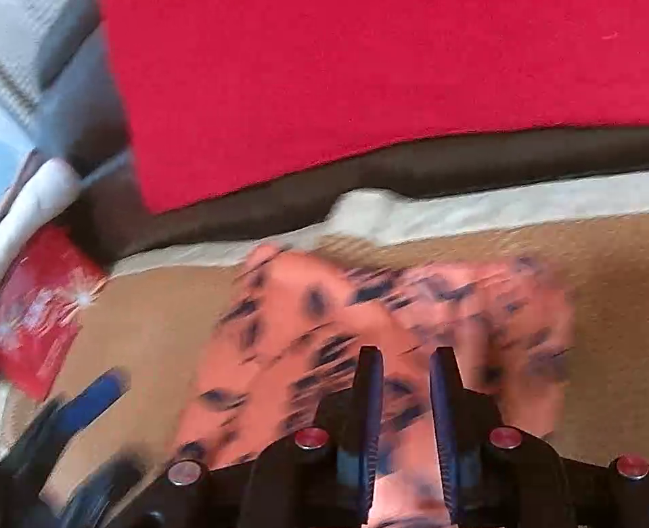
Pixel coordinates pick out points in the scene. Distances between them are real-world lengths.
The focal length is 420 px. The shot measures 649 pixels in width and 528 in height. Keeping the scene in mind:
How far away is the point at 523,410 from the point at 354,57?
325mm

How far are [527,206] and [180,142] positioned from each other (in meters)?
0.46

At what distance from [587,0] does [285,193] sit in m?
0.37

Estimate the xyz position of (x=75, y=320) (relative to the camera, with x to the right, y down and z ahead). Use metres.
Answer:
(-0.471, 0.109, 0.669)

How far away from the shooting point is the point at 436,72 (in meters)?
0.32

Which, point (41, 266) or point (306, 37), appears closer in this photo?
point (306, 37)

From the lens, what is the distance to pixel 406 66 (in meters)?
0.33

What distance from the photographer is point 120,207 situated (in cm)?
71.3

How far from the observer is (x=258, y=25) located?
0.39m

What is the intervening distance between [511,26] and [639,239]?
0.19 meters

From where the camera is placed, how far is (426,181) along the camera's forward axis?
36.3cm

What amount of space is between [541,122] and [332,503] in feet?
1.06

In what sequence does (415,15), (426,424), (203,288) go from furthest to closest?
(203,288), (415,15), (426,424)

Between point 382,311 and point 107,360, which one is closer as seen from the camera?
point 382,311

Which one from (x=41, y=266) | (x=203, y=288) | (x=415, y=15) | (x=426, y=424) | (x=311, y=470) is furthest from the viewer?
(x=41, y=266)

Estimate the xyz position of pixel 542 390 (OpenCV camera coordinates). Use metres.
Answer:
(0.103, 0.063, 0.174)

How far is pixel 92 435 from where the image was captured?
435 mm

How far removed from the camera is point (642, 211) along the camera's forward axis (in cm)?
20.9

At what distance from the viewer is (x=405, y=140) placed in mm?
366

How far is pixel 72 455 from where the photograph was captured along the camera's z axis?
1.455ft

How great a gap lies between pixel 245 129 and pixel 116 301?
332 mm

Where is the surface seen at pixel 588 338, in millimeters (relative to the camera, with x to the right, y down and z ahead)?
(144, 44, 193)

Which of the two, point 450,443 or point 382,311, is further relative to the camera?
point 382,311
